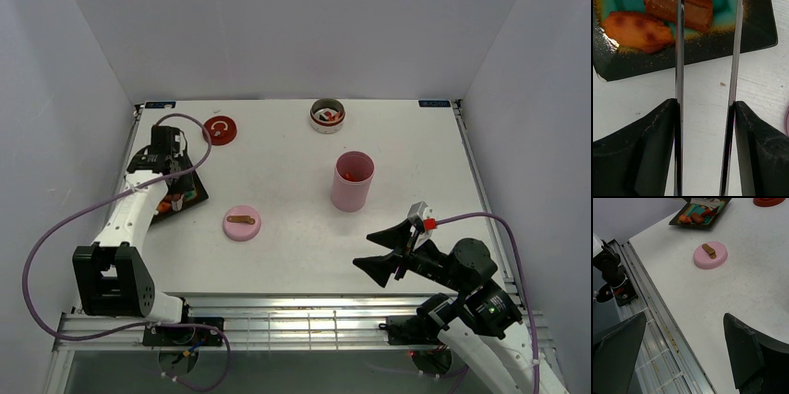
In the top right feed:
What is the forward (approach-axis) distance from the jaw tips to the black tray located at 759,8? (Unit: centimetres) Answer: About 11.9 cm
How far does the hand need to go straight ahead to be even with the red-brown bar located at 698,13? (Unit: centimetres) Answer: About 12.0 cm
side-to-side offset of the black tray located at 759,8 from fingertips
(Unit: centimetres) Answer: Right by 5.1 cm
How much do the fingers need to go left or right to get in line with the red-brown bar located at 698,13? (Unit: centimetres) Answer: Left by 1.1 cm
